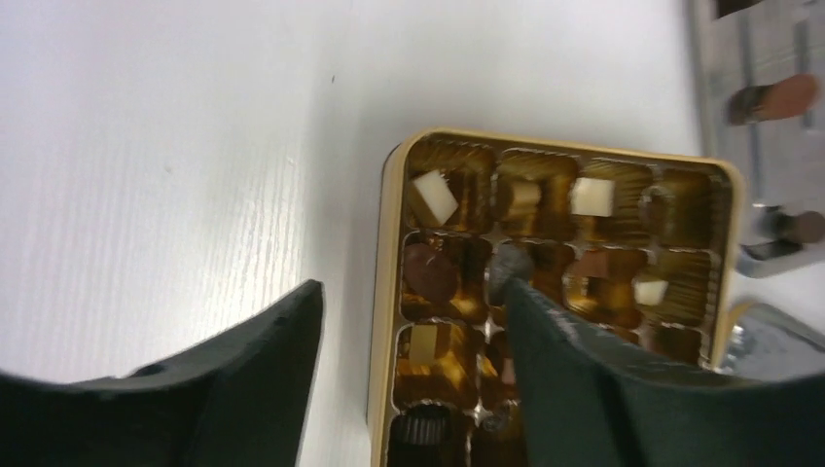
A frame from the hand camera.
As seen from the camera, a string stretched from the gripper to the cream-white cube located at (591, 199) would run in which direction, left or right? Right.
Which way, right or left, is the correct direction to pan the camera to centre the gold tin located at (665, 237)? Right.
